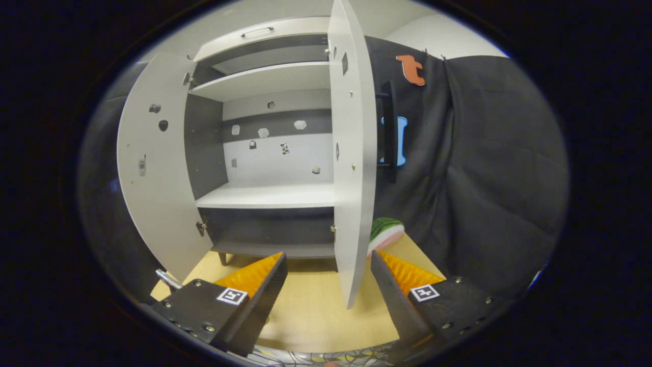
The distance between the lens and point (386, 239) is 0.661 meters.
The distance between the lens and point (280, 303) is 0.417 meters.
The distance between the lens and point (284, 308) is 0.397 meters.
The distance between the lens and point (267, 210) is 0.787 meters.
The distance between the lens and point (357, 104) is 0.152 meters.
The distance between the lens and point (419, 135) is 0.762 meters.
